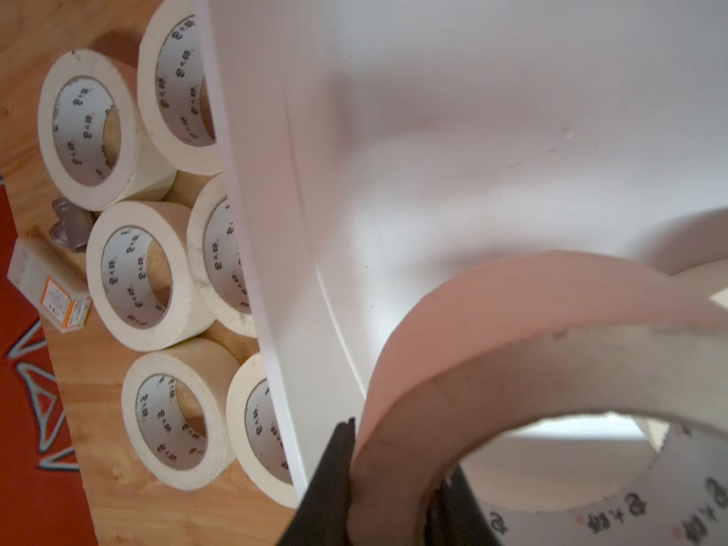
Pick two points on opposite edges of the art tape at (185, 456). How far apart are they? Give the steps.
Actual span ≈ 11.9 cm
Opposite edges: (175, 487), (181, 343)
Span in pixels = √((181 − 175)² + (487 − 343)²) = 144 px
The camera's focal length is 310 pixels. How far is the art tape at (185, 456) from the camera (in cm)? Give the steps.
Depth = focal length × actual span ÷ span in pixels = 310 × 11.9 ÷ 144 = 25.6 cm
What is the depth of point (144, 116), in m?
0.23
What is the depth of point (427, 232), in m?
0.21
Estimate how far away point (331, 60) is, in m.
0.21
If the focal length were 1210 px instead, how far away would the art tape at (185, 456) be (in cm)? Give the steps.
Depth = focal length × actual span ÷ span in pixels = 1210 × 11.9 ÷ 144 = 100.0 cm
